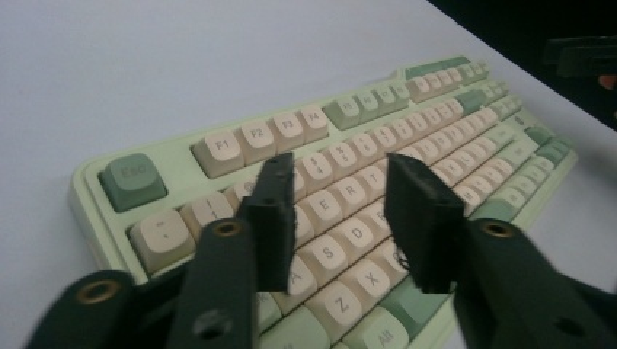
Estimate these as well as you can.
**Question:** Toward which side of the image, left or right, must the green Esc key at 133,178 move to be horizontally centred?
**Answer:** right

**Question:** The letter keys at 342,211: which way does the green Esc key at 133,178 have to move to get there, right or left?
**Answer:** right

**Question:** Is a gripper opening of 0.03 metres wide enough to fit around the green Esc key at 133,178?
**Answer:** yes

